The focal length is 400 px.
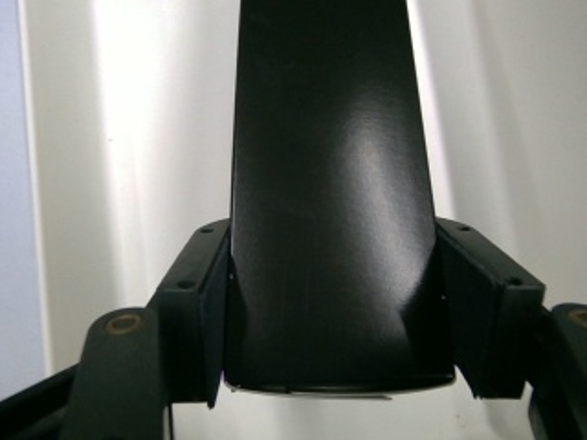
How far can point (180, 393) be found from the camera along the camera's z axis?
74mm

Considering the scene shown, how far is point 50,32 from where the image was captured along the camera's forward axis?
0.16 metres

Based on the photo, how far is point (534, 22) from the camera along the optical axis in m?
0.16

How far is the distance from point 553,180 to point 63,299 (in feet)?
0.65

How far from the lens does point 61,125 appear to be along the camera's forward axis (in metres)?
0.16

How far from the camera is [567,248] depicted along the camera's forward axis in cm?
16.0

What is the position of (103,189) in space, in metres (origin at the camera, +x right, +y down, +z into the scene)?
(-0.081, -0.013, 0.171)

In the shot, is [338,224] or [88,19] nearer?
[338,224]

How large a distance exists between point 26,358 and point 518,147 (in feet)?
0.77

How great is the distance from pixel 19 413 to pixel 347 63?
0.10m

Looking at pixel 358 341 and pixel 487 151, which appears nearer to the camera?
pixel 358 341

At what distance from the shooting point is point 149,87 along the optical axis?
0.589 feet

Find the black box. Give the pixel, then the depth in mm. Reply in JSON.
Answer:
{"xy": [327, 184], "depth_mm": 95}

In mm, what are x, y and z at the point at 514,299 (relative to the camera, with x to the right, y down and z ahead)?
(38, 14, 67)

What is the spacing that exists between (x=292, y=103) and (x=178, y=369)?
0.07 m

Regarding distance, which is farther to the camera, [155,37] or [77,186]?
[155,37]

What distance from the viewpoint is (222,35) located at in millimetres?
186

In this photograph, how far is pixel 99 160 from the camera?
0.564 ft
